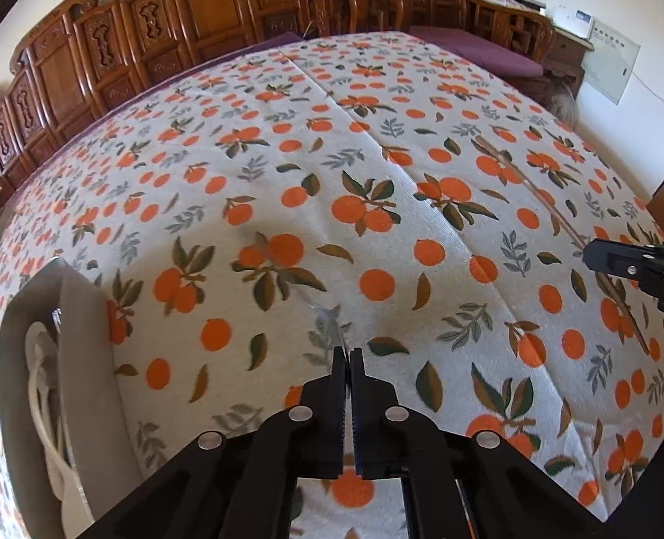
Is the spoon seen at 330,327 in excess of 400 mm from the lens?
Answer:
No.
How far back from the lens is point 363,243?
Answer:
187 mm.
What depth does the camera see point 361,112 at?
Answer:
276 mm.
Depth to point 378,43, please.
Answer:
439 mm.
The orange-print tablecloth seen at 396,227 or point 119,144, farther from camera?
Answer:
Point 119,144.
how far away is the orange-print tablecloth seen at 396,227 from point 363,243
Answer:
26 mm.
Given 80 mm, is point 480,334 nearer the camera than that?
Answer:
No.
